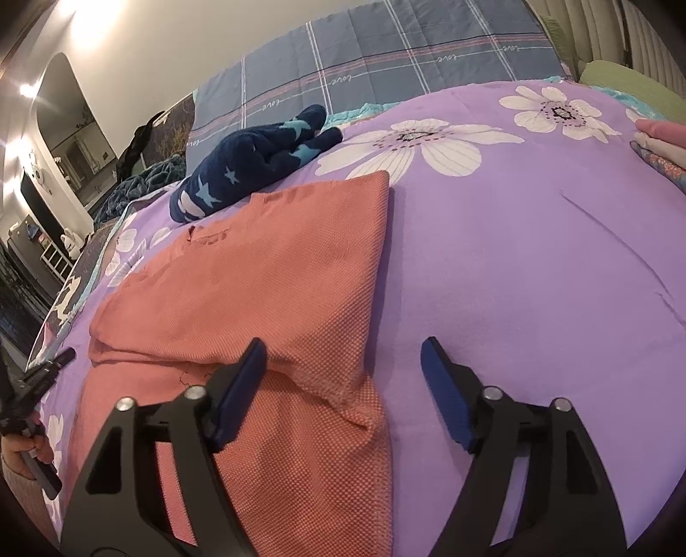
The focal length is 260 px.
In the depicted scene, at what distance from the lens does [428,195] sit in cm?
17.4

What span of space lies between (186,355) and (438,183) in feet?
0.723

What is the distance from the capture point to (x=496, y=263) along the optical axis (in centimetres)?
11.9

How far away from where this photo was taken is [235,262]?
208mm

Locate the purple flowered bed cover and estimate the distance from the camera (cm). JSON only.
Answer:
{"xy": [536, 257], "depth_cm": 11.0}

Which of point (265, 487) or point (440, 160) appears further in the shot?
point (440, 160)

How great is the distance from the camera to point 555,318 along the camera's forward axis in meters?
0.087

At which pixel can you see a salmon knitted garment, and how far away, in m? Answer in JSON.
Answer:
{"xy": [257, 265], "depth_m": 0.193}

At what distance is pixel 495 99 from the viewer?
14.02 inches

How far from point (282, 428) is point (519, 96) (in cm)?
60.9

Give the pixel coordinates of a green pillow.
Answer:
[634,81]

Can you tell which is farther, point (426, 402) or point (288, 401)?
point (288, 401)

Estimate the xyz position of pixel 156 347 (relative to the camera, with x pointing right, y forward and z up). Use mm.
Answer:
(-159, 176, -64)

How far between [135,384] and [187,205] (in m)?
0.337

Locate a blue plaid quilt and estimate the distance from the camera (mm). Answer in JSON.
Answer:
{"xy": [386, 55], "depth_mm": 640}

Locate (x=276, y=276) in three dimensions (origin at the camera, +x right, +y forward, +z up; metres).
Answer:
(-0.046, 0.177, -0.003)

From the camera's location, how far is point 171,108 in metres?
0.902

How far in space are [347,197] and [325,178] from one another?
0.069 meters

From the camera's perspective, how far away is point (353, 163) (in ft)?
0.835

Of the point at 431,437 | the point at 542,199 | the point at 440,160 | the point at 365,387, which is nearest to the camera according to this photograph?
the point at 431,437

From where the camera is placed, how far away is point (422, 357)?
0.105 m
